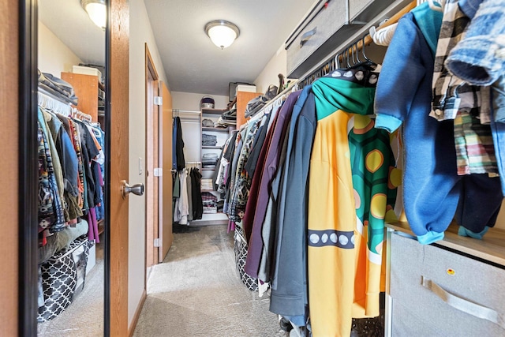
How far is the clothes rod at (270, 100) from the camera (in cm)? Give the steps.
Endpoints: (245, 114), (296, 80)
True size ≈ 42.5 cm
Apparent size = √((296 − 245)² + (114 − 80)²) = 61 px
Focal length ≈ 210 px
Depth = focal length × true size ÷ apparent size = 210 × 42.5 ÷ 61 = 146.3 cm
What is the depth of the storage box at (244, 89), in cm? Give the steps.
Endpoints: (235, 89), (256, 88)
True size ≈ 28.7 cm
Apparent size = √((256 − 235)² + (89 − 88)²) = 21 px
Depth = focal length × true size ÷ apparent size = 210 × 28.7 ÷ 21 = 287.0 cm
